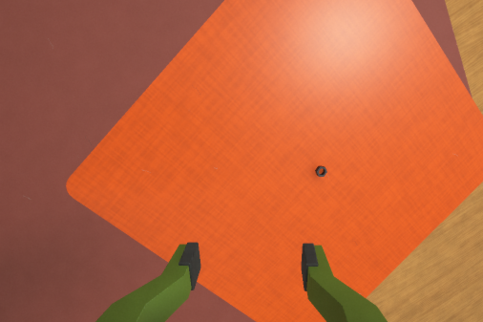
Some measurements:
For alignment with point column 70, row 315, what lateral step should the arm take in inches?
9.5 inches left
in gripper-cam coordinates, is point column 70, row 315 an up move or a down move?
down
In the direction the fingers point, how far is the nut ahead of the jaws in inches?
9.8 inches
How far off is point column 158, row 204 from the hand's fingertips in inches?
9.7 inches
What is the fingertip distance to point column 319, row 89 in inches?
11.0 inches
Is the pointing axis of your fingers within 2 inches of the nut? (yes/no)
no
